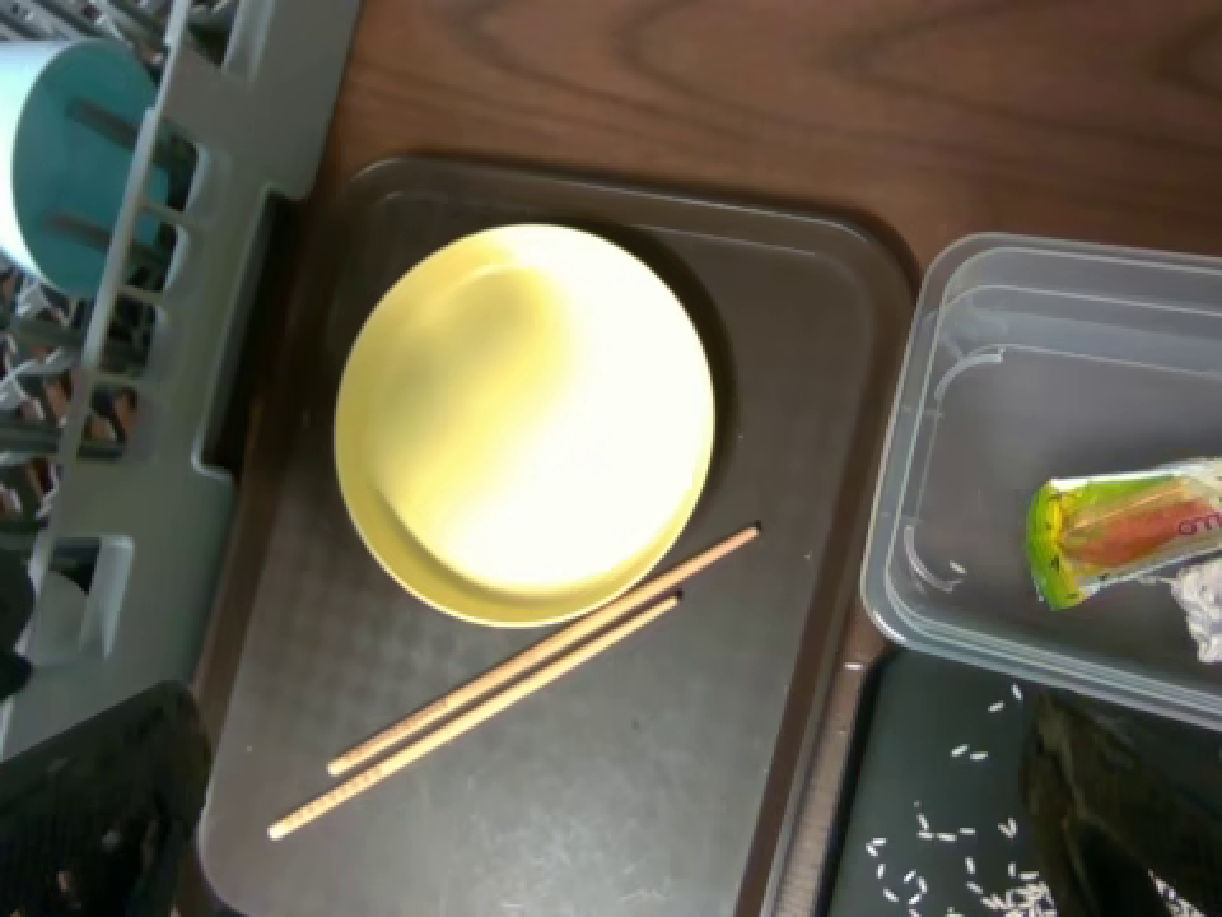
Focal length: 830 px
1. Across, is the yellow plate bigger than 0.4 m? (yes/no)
no
